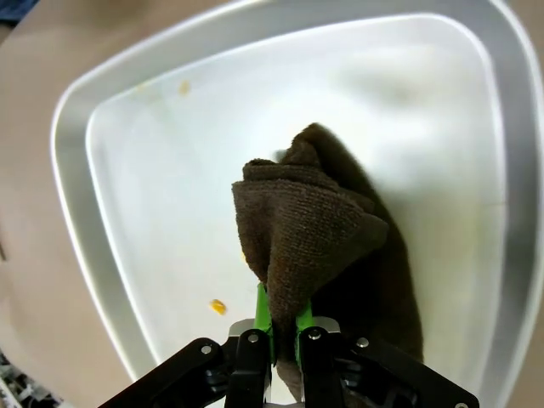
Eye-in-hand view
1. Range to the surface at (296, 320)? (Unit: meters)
0.109 meters
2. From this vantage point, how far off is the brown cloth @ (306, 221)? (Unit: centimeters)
11.2 centimeters
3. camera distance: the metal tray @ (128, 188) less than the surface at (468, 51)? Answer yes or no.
No
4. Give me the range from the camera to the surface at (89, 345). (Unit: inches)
11.6 inches
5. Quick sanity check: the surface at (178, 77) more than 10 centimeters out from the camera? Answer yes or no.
Yes
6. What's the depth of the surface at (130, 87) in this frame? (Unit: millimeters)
174 millimeters
